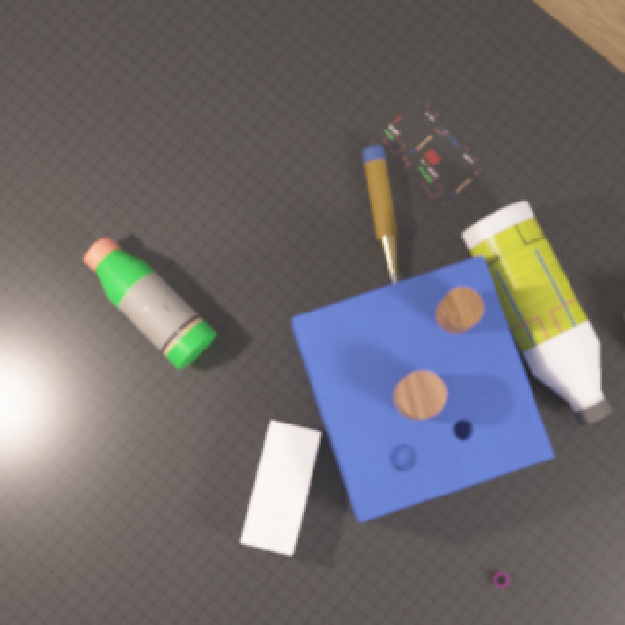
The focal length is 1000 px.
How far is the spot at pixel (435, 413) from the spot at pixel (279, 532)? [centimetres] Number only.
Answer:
16.9
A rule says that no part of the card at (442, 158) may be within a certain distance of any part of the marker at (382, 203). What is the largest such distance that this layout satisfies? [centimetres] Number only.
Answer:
0.8
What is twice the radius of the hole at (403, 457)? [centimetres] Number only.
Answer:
2.2
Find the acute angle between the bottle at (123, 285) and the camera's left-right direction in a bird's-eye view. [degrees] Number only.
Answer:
45
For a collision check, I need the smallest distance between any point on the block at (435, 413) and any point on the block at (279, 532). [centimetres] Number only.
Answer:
0.6
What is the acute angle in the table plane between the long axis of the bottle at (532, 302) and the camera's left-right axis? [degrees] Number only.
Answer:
64
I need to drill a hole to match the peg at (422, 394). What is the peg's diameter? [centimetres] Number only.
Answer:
3.8
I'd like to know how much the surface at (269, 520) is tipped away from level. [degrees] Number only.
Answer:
0
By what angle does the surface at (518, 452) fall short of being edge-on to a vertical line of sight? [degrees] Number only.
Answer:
90
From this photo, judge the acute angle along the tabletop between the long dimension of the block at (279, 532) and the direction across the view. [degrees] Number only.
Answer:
77
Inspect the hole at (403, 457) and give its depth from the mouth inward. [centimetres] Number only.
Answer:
0.5
